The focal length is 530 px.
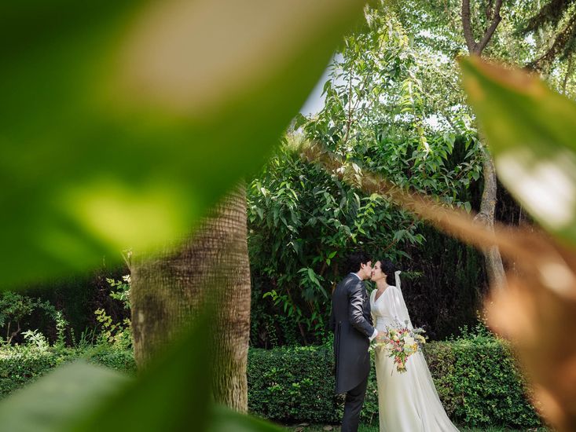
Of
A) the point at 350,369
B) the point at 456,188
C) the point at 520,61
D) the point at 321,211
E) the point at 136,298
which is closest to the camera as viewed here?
the point at 136,298

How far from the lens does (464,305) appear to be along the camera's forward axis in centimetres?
665

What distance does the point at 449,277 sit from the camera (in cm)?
673

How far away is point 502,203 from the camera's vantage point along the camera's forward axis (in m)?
7.01

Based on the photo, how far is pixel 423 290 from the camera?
6764 mm

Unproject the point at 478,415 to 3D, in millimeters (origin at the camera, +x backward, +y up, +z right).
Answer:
(-5266, -2011, 1913)

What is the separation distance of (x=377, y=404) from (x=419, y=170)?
8.29ft

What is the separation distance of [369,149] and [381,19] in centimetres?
235

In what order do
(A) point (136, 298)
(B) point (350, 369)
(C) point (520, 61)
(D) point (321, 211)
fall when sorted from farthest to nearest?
1. (C) point (520, 61)
2. (D) point (321, 211)
3. (B) point (350, 369)
4. (A) point (136, 298)

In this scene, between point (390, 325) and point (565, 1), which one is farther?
point (565, 1)

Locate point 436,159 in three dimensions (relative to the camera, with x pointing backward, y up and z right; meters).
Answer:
(-5.71, 0.62, 1.62)

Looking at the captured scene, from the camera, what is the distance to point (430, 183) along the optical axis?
564 centimetres

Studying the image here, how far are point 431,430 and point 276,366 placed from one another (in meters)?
1.62

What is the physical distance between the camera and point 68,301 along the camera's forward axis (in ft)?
23.0

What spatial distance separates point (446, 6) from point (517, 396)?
8134 millimetres

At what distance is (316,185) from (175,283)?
14.2 ft

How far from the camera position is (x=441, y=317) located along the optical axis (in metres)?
6.70

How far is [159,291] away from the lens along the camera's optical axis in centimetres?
145

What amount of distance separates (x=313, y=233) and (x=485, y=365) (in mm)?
2225

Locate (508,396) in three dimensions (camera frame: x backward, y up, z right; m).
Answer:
(-5.19, -1.79, 2.19)

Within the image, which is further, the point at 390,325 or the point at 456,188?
the point at 456,188

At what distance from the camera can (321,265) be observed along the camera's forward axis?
6.11 meters

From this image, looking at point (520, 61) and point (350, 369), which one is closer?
point (350, 369)
